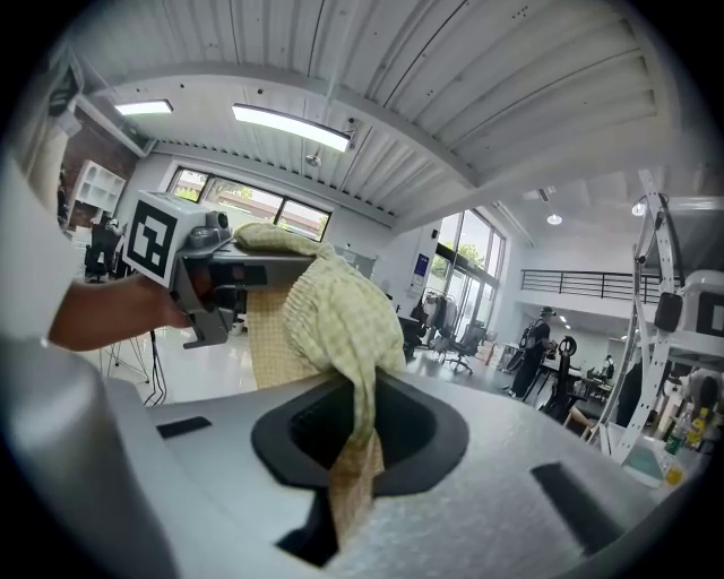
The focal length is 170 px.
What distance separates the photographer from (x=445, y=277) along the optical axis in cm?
455.2

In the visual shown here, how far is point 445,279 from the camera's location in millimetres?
4557

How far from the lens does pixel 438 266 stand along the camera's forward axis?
4420 millimetres

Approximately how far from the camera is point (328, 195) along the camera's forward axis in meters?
2.88

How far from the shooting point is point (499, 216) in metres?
4.76

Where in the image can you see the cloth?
(338, 329)

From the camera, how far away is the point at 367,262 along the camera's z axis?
9.404 feet

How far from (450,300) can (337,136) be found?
395.8 centimetres

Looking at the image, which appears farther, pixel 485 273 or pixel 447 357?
pixel 485 273

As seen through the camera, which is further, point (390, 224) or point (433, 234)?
point (433, 234)

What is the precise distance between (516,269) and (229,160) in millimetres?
9093

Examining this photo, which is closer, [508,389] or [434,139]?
[434,139]

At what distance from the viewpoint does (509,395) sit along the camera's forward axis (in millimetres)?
2294

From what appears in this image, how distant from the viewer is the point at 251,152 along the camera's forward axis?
6.849ft

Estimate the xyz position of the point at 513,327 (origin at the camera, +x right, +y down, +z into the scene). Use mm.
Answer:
(6004, 1836, 5551)

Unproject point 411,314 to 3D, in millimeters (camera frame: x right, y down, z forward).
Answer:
(1039, 744, 3788)

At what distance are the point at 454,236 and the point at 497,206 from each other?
2.05 m

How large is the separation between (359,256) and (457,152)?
2.00 meters
